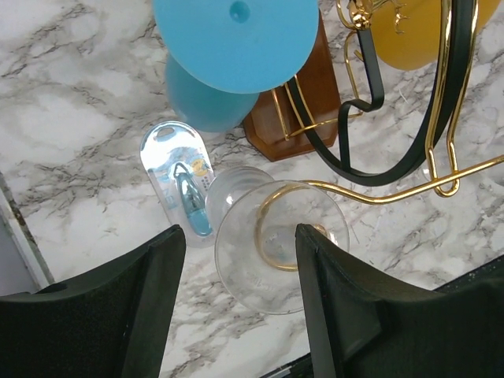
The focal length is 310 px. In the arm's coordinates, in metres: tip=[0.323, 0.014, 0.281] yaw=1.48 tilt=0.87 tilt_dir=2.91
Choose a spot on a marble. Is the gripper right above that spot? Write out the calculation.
Marble: at (83, 61)
Where the gripper would land: (239, 230)
Error right in the picture: about -0.156 m
Error up in the picture: about 0.175 m
Picture right, in the arm's axes = (cos(yaw), sin(yaw)) = (cos(1.48), sin(1.48)) = (0.091, 0.996)
Picture up, in the arm's axes = (-sin(yaw), cos(yaw)) = (-0.996, 0.091)
Move = error right * picture right + error up * picture up = -0.156 * (0.091, 0.996) + 0.175 * (-0.996, 0.091) = (-0.188, -0.139) m
Target = tip + move = (0.323, 0.014) + (-0.188, -0.139) = (0.135, -0.125) m
Length of the move = sqrt((-0.188)^2 + (-0.139)^2) = 0.234 m
Lined up (within 0.02 m)? 0.234 >= 0.02, so no
